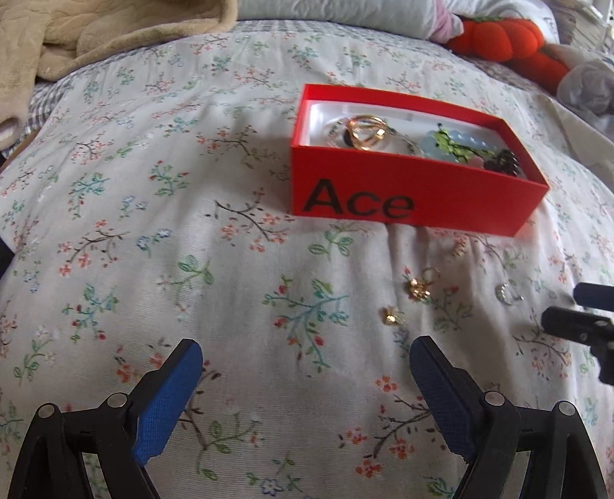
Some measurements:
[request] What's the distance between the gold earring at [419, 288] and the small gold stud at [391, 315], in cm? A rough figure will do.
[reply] I get 3cm.
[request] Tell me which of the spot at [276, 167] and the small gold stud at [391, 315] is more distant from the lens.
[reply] The spot at [276, 167] is further.
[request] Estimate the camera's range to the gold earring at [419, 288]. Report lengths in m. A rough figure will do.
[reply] I'd estimate 0.16m.
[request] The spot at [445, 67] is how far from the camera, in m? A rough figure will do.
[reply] Close to 0.37m.
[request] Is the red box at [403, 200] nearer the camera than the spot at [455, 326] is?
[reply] No
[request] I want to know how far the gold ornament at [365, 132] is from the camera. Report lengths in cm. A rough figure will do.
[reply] Around 18cm.
